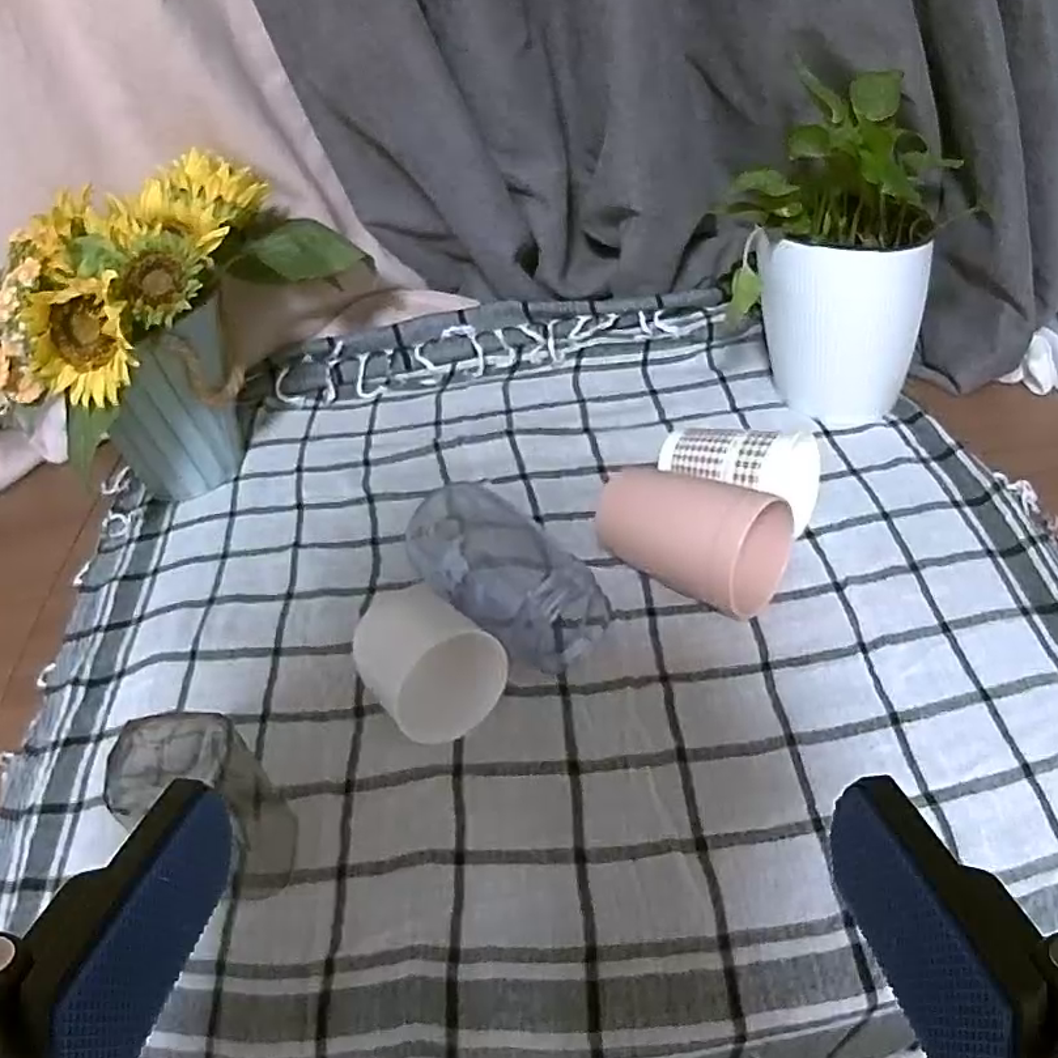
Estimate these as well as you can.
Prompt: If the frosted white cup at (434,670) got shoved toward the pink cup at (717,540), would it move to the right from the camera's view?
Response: yes

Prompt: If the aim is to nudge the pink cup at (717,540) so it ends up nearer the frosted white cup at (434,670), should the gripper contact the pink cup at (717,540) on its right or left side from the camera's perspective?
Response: right

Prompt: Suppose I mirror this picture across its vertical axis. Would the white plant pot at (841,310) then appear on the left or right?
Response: left

